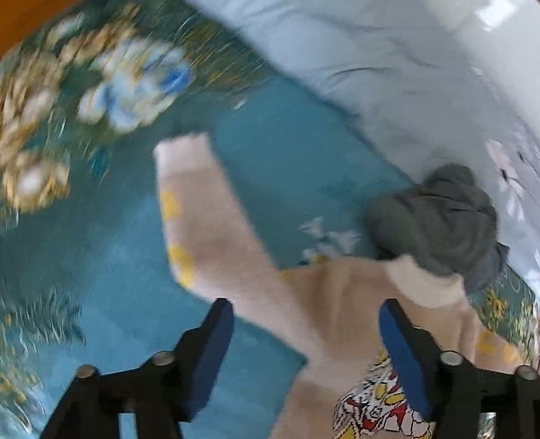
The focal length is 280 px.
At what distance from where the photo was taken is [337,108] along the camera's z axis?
0.484m

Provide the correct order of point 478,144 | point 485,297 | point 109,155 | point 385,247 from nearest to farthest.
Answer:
point 109,155 < point 385,247 < point 485,297 < point 478,144

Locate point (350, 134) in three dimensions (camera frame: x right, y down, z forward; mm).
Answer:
(141, -154, 471)

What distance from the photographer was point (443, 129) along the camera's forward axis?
1.593 ft

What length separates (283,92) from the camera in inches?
17.96

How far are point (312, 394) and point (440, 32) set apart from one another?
1190 millimetres

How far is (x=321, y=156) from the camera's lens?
1.424 ft

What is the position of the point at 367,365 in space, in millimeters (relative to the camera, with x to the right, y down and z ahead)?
(110, 171, 282)

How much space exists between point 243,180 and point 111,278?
0.698ft

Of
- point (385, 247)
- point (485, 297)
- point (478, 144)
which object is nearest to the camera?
point (385, 247)

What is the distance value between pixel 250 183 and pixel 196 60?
25.9 cm

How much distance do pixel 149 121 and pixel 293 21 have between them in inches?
11.99

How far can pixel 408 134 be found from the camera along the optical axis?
45.7 cm

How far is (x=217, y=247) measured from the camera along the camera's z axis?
30.4 centimetres

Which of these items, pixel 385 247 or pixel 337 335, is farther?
pixel 385 247

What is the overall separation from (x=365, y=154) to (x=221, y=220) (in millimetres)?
292

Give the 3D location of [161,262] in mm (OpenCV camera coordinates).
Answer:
(-127, 48, 307)

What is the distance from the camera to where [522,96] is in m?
1.039

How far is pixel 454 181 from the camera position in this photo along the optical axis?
0.426 meters

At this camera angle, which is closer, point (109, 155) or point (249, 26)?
point (109, 155)

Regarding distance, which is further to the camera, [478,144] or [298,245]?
[478,144]

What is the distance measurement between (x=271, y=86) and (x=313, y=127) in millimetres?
106

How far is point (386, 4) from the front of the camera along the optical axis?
484 millimetres
